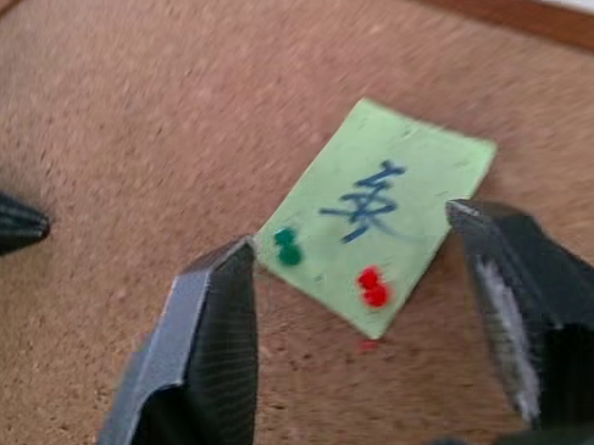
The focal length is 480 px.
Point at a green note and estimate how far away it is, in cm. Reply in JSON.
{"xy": [378, 213], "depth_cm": 15.7}
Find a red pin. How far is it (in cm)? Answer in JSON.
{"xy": [372, 285], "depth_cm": 14.4}
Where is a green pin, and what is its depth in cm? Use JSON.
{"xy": [288, 248], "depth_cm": 15.5}
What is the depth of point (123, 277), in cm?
16.1
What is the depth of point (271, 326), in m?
0.145
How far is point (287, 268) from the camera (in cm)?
15.3
